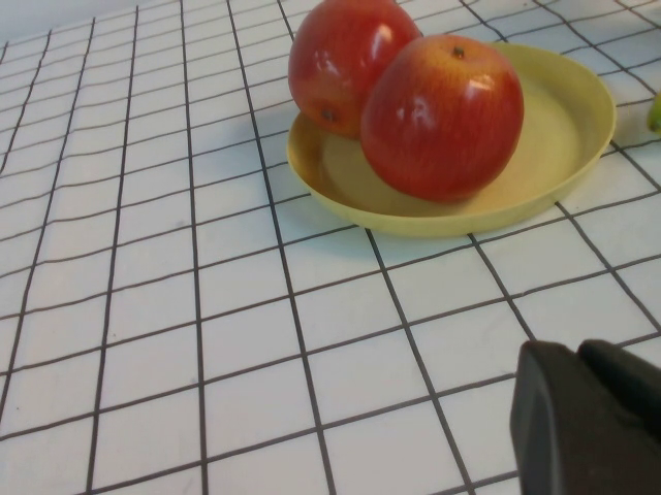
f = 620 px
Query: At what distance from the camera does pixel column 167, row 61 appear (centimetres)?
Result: Approximately 54.7 cm.
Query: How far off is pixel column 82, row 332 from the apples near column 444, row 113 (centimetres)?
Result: My estimate is 21.1 cm.
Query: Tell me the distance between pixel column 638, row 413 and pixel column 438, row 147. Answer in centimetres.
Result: 22.1 cm or so.
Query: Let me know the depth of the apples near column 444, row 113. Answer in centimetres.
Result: About 28.7 cm.
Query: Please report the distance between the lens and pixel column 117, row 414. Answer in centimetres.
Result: It's about 28.0 cm away.
